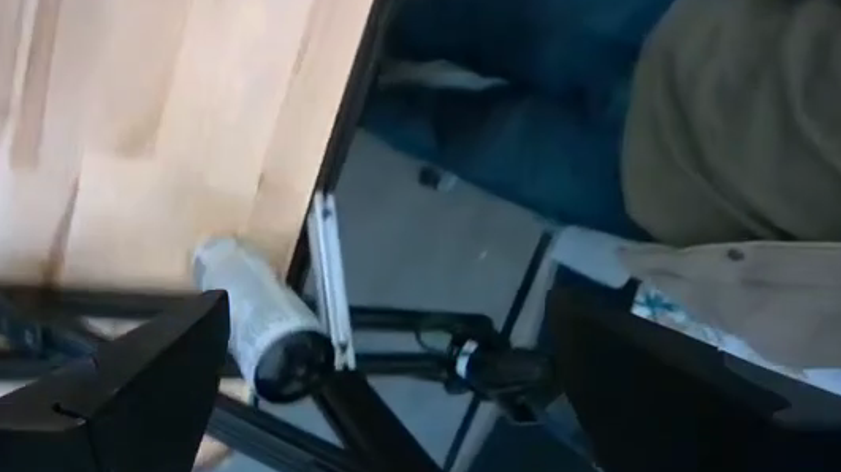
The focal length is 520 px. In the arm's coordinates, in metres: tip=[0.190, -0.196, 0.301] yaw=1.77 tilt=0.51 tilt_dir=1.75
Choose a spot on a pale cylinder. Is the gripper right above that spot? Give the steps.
Pale cylinder: pixel (255, 315)
Where the gripper would land: (146, 118)
Gap right in the picture ≈ 0.032 m
Gap up in the picture ≈ -0.111 m
Picture right, in the arm's axes = (cos(yaw), sin(yaw)) = (cos(1.77), sin(1.77)) = (-0.198, 0.980)
Picture up, in the arm's axes = (-sin(yaw), cos(yaw)) = (-0.980, -0.198)
Move = gap right × picture right + gap up × picture up = 0.032 × (-0.198, 0.980) + (-0.111) × (-0.980, -0.198) = (0.102, 0.053) m
Target = tip + move = (0.190, -0.196) + (0.102, 0.053) = (0.292, -0.143) m
Distance to move = √(0.102² + 0.053²) = 0.115 m
Lined up (within 0.02 m)? 0.115 ≥ 0.02, so no
